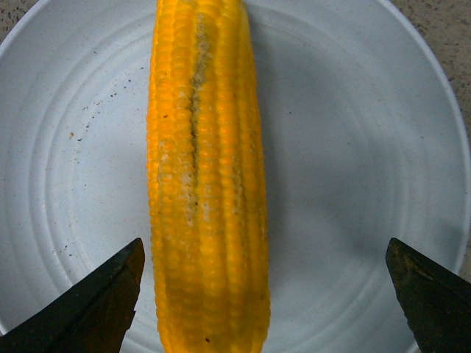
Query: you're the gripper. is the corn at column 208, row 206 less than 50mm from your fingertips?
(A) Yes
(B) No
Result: A
